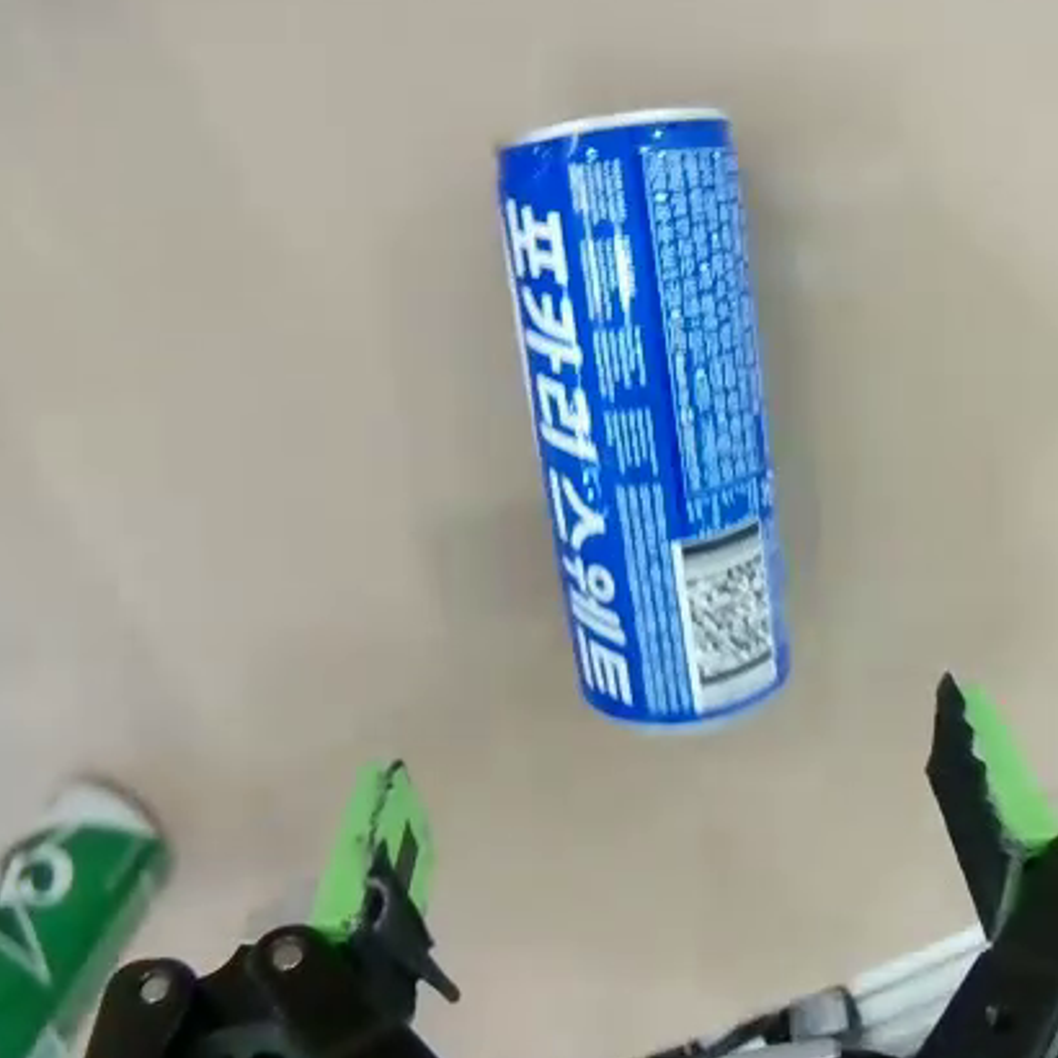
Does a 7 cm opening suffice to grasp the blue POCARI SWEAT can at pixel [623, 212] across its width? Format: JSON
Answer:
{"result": true}
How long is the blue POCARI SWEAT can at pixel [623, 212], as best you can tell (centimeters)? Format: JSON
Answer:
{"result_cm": 12.8}
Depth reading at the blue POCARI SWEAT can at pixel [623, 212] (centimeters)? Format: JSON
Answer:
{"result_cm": 17.4}
